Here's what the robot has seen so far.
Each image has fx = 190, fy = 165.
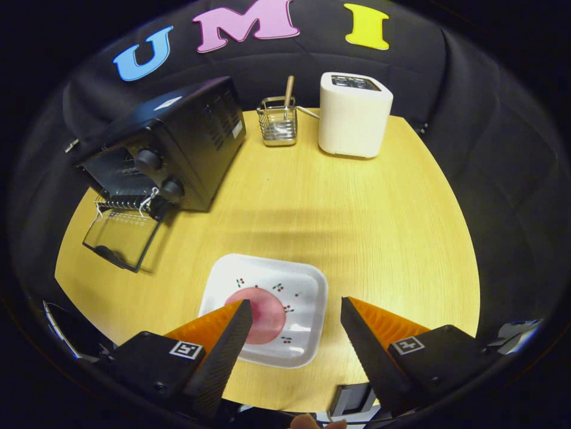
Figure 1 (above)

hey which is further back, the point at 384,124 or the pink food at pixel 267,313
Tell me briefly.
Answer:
The point at 384,124, I'd say.
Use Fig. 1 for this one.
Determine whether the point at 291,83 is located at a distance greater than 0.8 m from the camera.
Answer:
No.
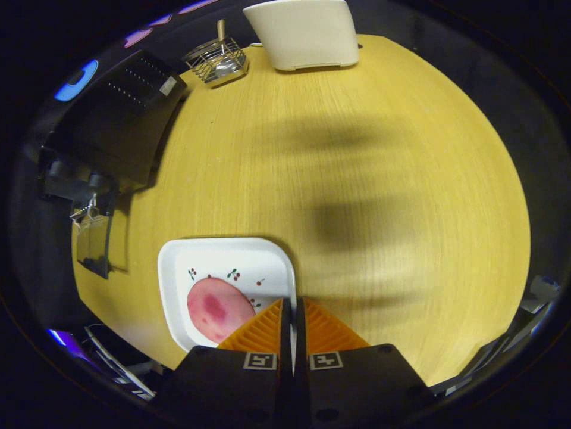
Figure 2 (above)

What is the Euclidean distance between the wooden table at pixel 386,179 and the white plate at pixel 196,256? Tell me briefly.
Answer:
Around 0.196 m, point to point.
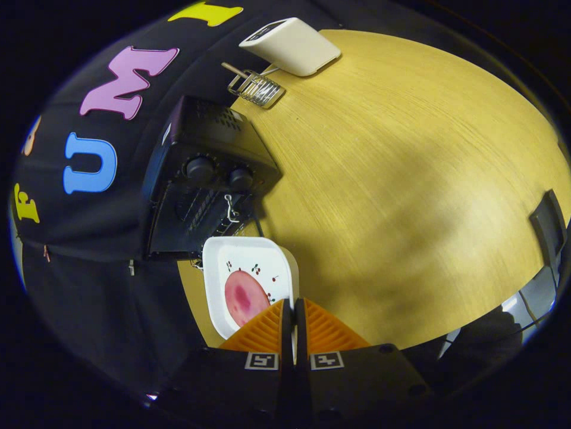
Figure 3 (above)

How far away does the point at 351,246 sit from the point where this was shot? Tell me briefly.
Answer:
The camera is 0.244 m from the point at 351,246.
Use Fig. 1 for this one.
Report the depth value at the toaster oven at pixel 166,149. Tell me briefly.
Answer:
It's about 0.191 m away.
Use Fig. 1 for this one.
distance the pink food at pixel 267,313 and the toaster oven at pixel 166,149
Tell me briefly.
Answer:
About 0.259 m apart.
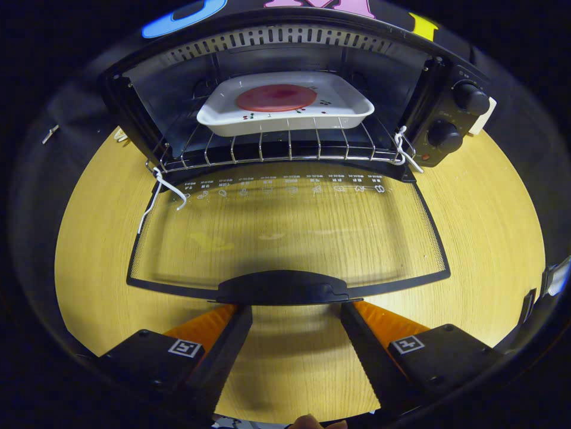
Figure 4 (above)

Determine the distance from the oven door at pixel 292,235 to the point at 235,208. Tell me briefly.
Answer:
approx 0.067 m
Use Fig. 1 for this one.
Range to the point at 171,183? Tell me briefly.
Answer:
Around 0.238 m.
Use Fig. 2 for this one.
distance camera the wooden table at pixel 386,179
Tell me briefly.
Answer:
The depth is 0.145 m.
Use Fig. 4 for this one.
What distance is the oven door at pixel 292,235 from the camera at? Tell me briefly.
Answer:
0.180 m, roughly.
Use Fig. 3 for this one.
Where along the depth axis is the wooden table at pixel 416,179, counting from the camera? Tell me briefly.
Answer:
Its depth is about 0.188 m.
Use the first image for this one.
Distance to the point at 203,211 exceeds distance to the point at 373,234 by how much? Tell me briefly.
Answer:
by 0.070 m
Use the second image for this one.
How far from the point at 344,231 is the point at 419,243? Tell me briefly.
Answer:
It comes to 0.065 m.
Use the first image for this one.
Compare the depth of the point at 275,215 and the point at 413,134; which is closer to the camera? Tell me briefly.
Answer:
The point at 275,215, by the look of it.
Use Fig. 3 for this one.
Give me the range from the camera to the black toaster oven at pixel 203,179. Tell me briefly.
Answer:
That's 0.230 m.
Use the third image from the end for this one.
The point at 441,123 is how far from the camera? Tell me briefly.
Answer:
Maybe 0.134 m.
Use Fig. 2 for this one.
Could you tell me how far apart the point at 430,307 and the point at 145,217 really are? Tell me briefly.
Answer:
About 0.350 m apart.
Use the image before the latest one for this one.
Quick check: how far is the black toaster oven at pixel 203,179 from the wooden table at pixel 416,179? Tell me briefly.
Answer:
I'd say 0.261 m.
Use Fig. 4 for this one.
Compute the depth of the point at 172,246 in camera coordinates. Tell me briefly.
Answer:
About 0.179 m.
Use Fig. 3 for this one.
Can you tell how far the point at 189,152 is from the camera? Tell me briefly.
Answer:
The camera is 0.205 m from the point at 189,152.
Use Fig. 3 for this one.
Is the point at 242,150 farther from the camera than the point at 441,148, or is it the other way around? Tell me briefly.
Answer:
The point at 242,150, by depth.
